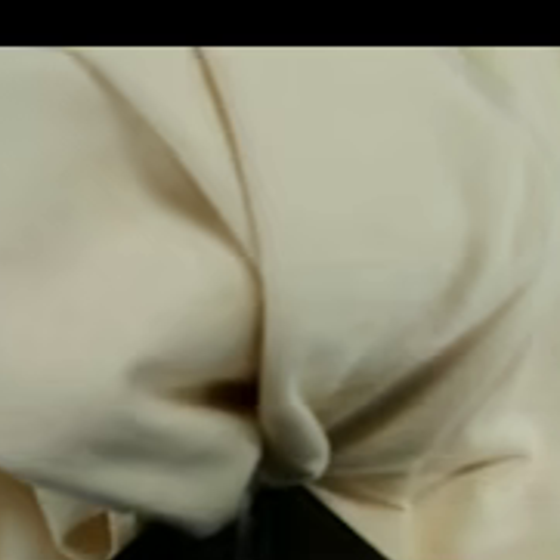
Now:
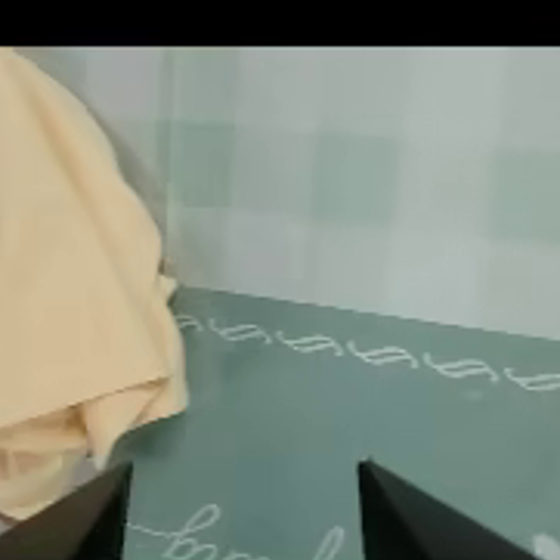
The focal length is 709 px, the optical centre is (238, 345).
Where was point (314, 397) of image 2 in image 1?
out of view
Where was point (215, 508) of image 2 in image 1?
out of view
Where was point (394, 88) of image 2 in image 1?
out of view
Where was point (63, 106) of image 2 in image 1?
out of view
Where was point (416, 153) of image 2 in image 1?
out of view
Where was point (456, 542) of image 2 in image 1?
on the gripper
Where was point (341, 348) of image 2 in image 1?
out of view
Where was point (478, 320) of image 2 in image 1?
out of view
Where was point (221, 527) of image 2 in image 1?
out of view
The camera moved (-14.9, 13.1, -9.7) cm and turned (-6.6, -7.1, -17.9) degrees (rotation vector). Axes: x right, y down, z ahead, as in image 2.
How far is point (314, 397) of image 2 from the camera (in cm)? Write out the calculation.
Same point in image 1: out of view, so can't triangulate
Depth by eye ≈ 34.3 cm
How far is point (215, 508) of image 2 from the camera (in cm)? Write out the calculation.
Same point in image 1: out of view, so can't triangulate
Depth by eye ≈ 36.8 cm
